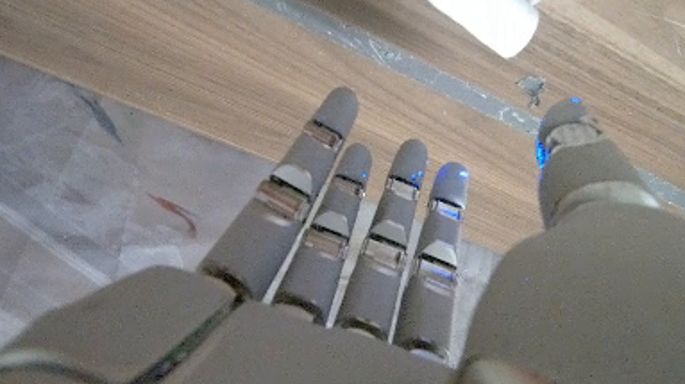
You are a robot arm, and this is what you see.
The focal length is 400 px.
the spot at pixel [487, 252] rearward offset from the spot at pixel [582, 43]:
0.338 m
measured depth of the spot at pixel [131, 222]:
0.430 m
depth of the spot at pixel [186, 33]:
0.292 m
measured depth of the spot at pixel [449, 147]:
0.312 m
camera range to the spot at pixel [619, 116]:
0.217 m
